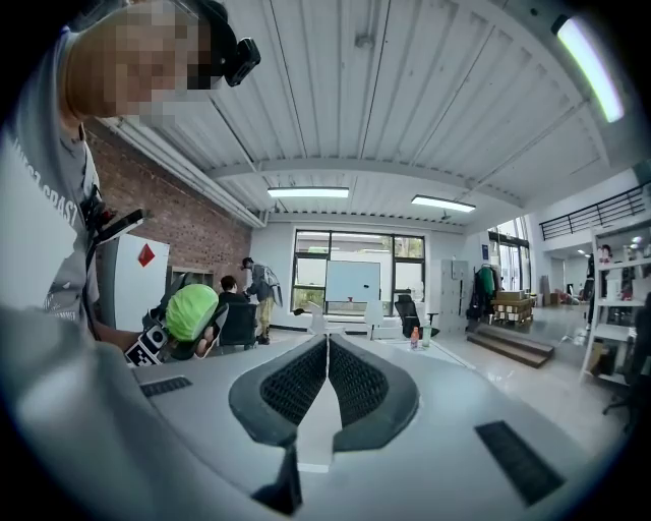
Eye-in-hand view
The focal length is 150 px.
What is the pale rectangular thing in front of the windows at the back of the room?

A whiteboard

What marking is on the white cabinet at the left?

A red diamond

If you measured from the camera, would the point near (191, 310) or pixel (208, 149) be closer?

The point near (191, 310)

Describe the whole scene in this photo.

This is a wide fisheye view of a bright indoor workspace with a ribbed white ceiling, a brick wall on the left and large windows at the back. A person in a cap leans in on the left, with other people further back near some chairs. Two dark gripper fingers point into the room from the bottom, and there are steps and shelves on the right.

